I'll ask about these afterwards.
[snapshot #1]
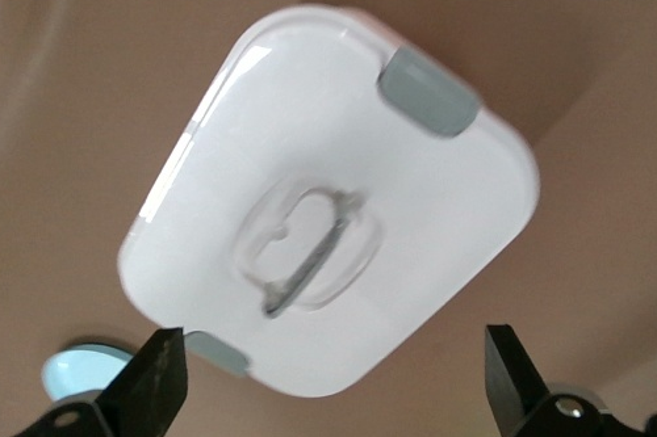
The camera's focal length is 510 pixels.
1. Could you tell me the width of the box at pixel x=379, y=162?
0.240 meters
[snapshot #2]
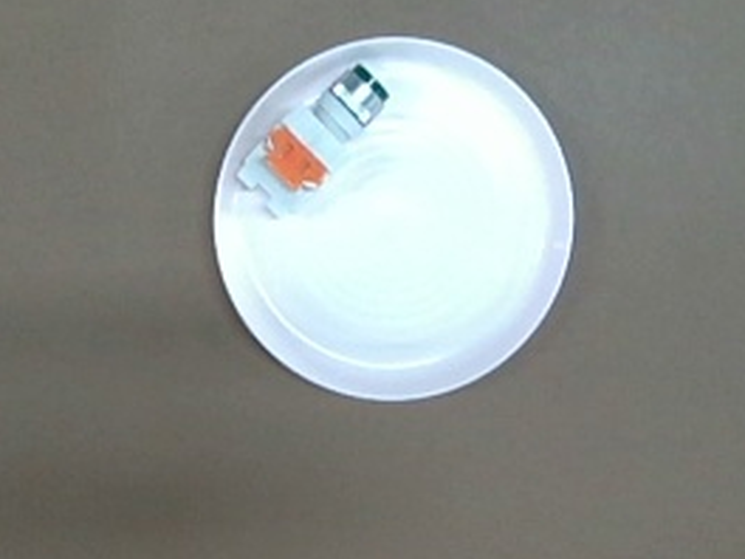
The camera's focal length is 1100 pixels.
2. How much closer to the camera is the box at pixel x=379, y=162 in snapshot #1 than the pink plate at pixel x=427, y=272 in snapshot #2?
0.233 meters
